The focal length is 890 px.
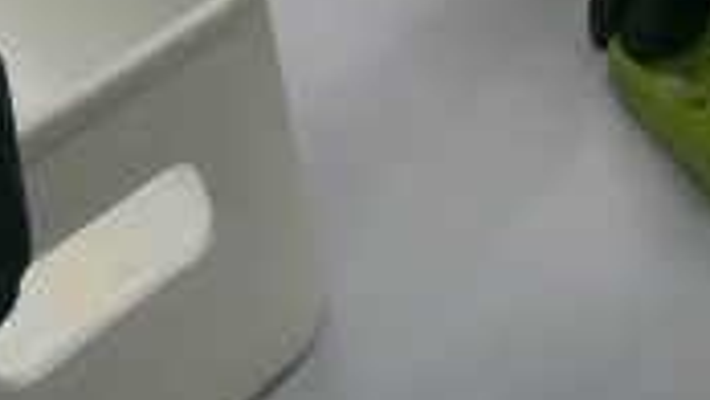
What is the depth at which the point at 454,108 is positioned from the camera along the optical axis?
0.246 metres

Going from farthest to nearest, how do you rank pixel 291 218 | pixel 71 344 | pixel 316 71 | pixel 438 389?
pixel 316 71 → pixel 438 389 → pixel 291 218 → pixel 71 344

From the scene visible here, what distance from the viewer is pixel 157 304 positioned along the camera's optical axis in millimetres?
151

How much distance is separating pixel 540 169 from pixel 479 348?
2.17 inches

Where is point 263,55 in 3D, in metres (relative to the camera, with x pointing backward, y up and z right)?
(-0.138, 0.023, -0.014)

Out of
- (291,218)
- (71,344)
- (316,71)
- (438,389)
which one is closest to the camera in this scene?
(71,344)

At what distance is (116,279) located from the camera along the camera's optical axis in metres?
0.224

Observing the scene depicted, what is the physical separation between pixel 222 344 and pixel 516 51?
0.134 meters

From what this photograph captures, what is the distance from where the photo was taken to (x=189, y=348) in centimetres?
16.4

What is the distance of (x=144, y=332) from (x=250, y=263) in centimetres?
2.3

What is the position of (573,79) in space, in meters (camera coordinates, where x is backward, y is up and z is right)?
(-0.246, 0.034, 0.061)

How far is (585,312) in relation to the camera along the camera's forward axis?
0.194 m

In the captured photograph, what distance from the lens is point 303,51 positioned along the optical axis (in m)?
0.275

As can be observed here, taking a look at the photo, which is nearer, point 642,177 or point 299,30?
point 642,177

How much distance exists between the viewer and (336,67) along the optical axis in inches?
10.50

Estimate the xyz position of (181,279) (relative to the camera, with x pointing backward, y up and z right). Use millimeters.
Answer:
(-152, -13, -29)

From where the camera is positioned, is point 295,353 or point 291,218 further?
point 295,353

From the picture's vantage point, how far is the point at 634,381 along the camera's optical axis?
0.181 meters

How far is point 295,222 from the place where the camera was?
6.60 inches

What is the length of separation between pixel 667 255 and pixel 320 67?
0.386 feet

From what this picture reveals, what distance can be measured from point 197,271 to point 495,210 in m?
0.090

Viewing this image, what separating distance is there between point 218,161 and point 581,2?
167 millimetres

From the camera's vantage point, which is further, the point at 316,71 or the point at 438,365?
the point at 316,71
